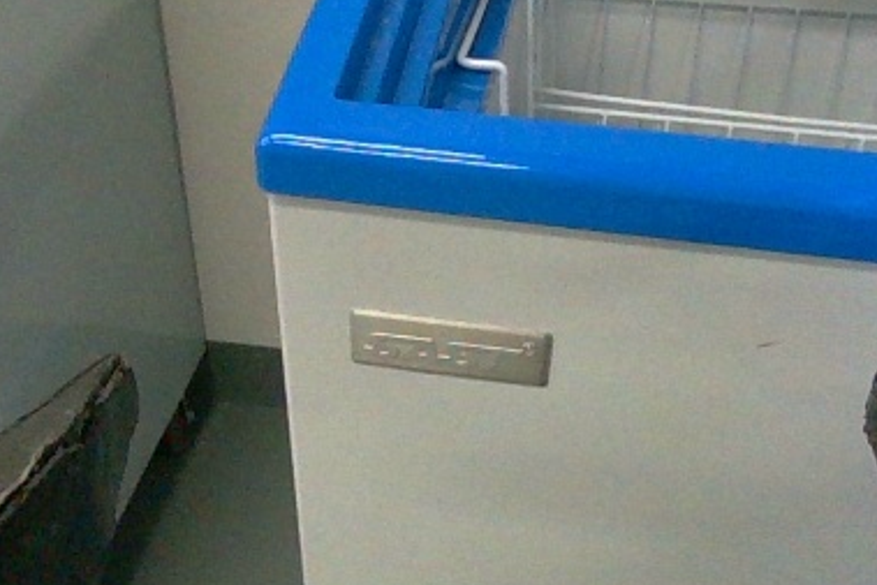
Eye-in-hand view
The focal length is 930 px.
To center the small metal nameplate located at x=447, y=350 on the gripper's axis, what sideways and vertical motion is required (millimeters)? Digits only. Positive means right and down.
[2, 144]

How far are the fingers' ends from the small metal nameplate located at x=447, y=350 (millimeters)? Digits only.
235

